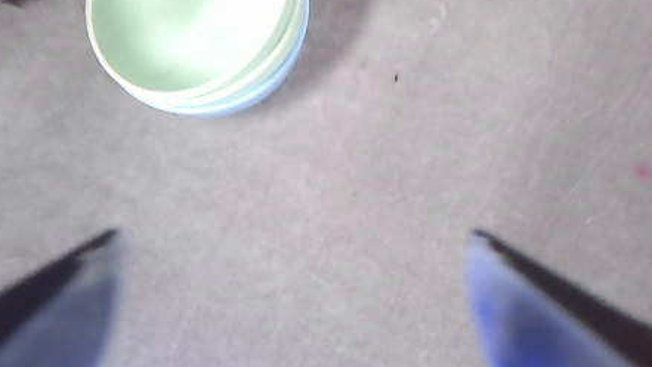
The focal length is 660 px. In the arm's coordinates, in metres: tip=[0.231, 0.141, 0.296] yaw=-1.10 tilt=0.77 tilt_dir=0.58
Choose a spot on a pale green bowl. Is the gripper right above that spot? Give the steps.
Pale green bowl: at (175, 30)
Where the gripper would land: (342, 345)
Offset right in the picture ≈ -0.111 m
Offset up in the picture ≈ 0.202 m
Picture right, in the arm's axes = (cos(yaw), sin(yaw)) = (cos(-1.10), sin(-1.10)) = (0.454, -0.891)
Picture up, in the arm's axes = (-sin(yaw), cos(yaw)) = (0.891, 0.454)
Move = offset right * picture right + offset up * picture up = -0.111 * (0.454, -0.891) + 0.202 * (0.891, 0.454) = (0.130, 0.191) m
New position = tip + move = (0.231, 0.141) + (0.130, 0.191) = (0.361, 0.332) m
Distance to move = sqrt(0.130^2 + 0.191^2) = 0.231 m
Lined up (within 0.02 m)? 0.231 >= 0.02, so no
